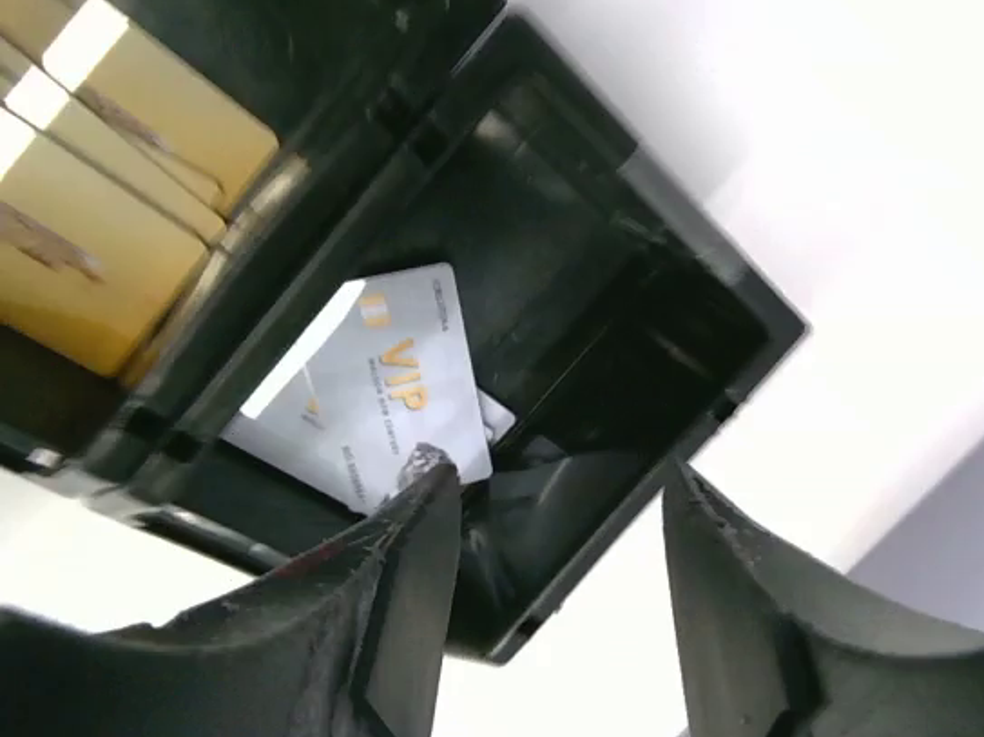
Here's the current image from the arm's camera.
is the VIP credit card seen at (376, 381) on the gripper's right side
Format: JSON
Answer: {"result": false}
Measure how far the gold credit card seen at (95, 263) is from the gripper's fingertips. Answer in m. Format: JSON
Answer: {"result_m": 0.157}
How far should I advance the hand so its fingertips are level with the VIP credit card seen at (376, 381), in m? Format: JSON
Answer: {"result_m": 0.075}
